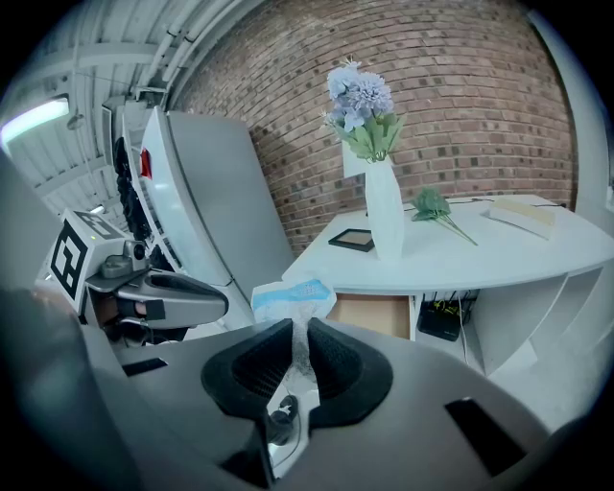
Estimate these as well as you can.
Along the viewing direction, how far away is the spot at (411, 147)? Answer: 534 millimetres.
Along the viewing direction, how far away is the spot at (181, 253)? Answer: 675 millimetres.
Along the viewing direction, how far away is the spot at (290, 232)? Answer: 1079 millimetres.
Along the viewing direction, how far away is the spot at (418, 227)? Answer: 401 millimetres.
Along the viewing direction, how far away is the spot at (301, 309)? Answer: 112 millimetres.
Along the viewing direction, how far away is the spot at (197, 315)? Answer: 110 millimetres.
